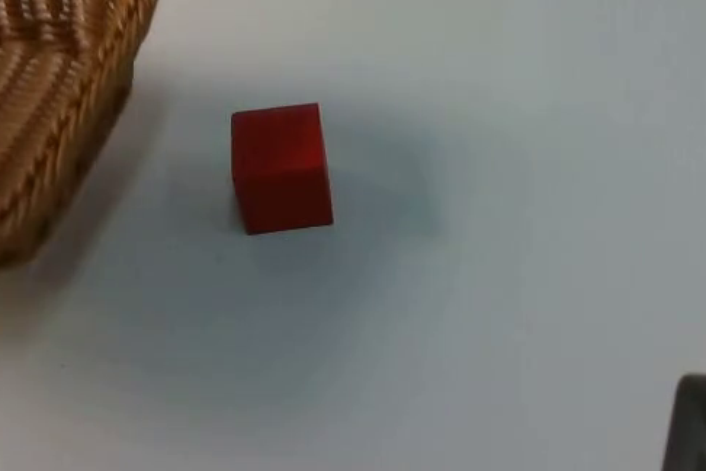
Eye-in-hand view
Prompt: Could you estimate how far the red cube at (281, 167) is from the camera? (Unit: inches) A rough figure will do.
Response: 18 in or so.

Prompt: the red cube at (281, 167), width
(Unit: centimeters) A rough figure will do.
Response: My estimate is 5 cm.

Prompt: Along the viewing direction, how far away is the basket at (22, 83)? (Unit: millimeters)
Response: Around 561 mm.

